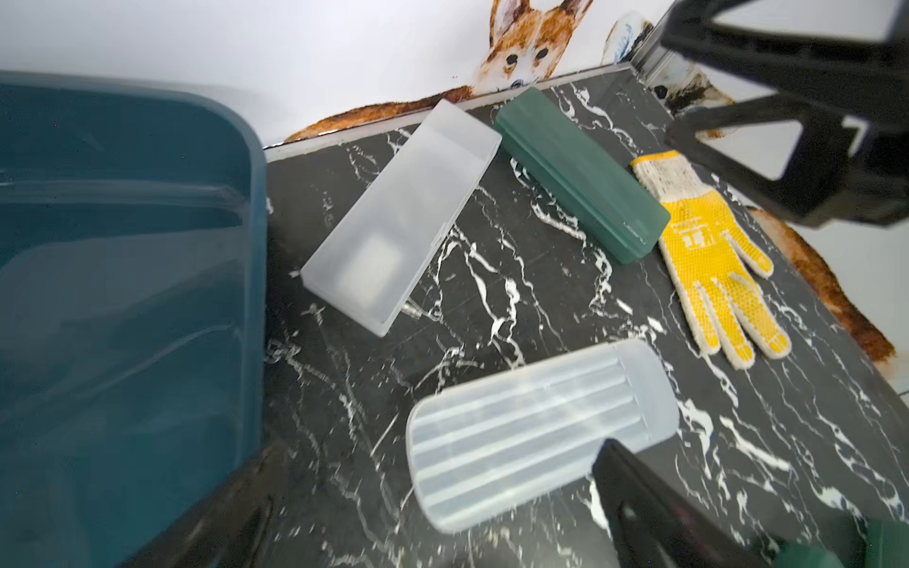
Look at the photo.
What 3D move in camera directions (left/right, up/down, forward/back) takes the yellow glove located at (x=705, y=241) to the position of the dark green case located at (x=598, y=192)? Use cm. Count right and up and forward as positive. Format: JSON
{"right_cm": -13.7, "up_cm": 4.1, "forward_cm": -3.9}
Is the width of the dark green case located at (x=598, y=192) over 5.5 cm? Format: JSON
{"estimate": true}
